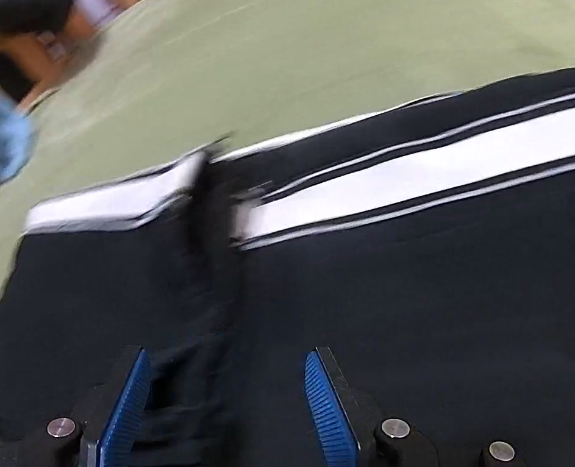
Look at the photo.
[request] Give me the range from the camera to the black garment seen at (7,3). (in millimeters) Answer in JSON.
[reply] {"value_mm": 532}
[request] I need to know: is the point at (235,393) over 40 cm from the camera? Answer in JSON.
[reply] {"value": false}
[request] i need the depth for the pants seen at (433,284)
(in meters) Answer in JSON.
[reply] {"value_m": 0.183}
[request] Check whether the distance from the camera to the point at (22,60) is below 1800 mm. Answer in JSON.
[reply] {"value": true}
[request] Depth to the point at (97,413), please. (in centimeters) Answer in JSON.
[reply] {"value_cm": 7.4}
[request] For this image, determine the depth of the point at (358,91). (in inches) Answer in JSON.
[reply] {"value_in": 12.5}
